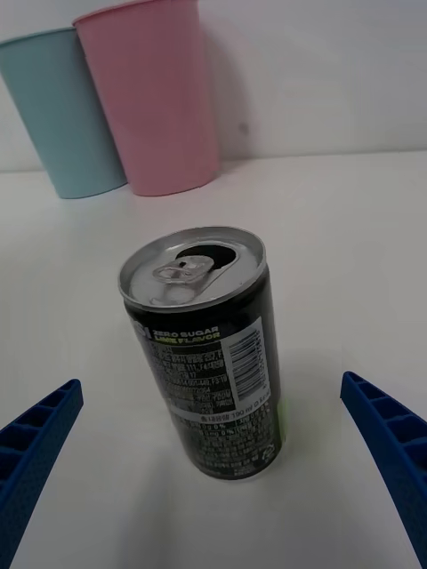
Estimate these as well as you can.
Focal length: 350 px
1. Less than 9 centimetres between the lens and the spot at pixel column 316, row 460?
No.
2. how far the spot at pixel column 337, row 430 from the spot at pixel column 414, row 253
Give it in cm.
That's roughly 17.6 centimetres.
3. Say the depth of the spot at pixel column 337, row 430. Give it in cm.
Looks like 16.8 centimetres.
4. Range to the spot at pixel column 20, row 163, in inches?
I'd estimate 32.8 inches.
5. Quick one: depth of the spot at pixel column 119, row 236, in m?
It's 0.414 metres away.
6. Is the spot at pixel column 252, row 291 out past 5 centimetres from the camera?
Yes.
